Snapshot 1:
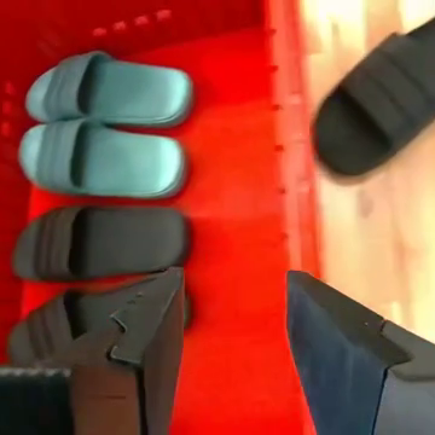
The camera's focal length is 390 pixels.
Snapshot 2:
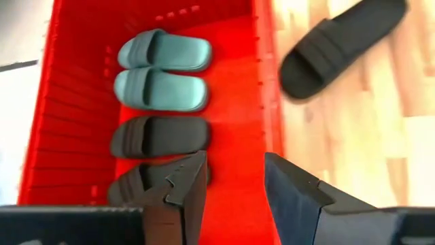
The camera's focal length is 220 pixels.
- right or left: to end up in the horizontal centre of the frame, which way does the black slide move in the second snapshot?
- Left.
